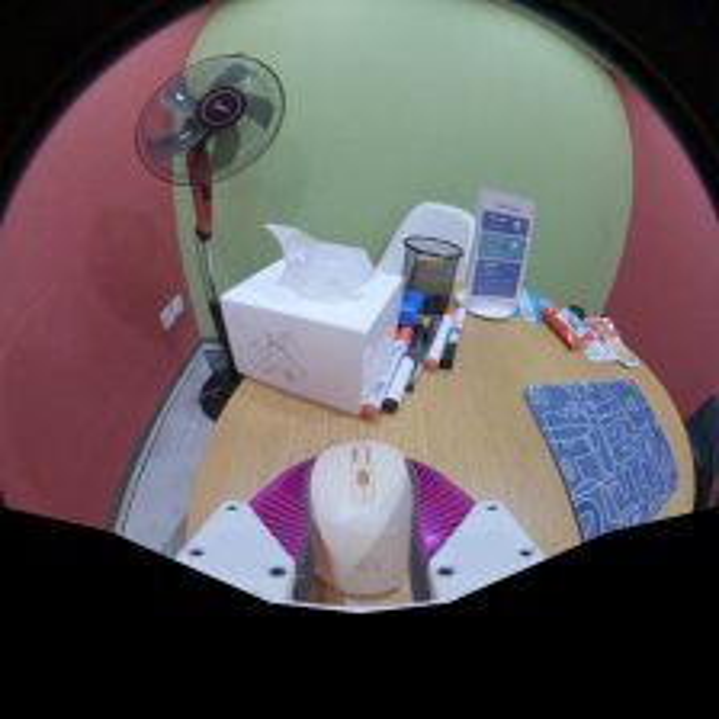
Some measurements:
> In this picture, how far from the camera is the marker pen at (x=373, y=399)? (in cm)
25.3
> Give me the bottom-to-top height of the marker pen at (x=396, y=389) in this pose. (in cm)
1.7
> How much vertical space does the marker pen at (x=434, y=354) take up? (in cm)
1.7
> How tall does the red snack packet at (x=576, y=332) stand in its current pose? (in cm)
3.4
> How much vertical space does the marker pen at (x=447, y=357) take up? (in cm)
1.6
